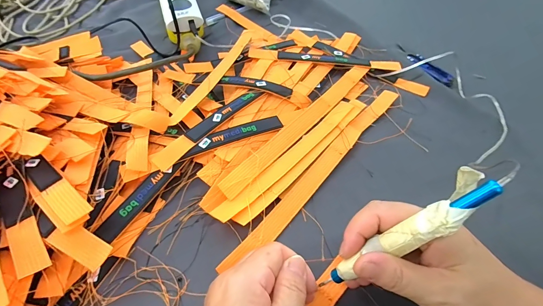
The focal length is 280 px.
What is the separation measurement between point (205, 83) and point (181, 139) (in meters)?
0.097

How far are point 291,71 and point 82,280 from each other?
0.335 m

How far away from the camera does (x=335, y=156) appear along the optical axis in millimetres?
315

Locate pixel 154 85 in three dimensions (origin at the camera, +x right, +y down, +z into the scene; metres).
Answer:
(-0.158, -0.091, 0.377)

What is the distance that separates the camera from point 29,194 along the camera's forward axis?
0.220 m

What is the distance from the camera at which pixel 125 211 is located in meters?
0.258

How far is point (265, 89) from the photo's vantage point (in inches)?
14.33

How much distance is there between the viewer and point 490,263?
0.597ft

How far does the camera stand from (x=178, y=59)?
16.01 inches

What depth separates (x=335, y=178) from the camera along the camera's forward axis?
304 mm

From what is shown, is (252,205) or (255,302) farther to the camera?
(252,205)

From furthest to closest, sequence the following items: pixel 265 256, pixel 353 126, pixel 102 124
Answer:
pixel 353 126 > pixel 102 124 > pixel 265 256

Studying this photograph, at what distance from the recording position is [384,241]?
0.190 m

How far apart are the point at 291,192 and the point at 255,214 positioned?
4.8 centimetres

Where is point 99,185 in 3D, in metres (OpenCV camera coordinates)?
(-0.168, 0.032, 0.270)

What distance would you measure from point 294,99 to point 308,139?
65 mm

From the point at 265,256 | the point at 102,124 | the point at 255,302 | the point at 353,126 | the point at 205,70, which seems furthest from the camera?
the point at 205,70

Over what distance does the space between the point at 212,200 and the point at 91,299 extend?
122 millimetres

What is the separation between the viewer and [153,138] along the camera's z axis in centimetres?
31.1

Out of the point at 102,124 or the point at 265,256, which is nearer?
the point at 265,256

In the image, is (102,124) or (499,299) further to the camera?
(102,124)

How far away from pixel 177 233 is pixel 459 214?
22.3 centimetres

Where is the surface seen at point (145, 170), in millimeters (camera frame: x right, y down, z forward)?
(-126, 17, 277)
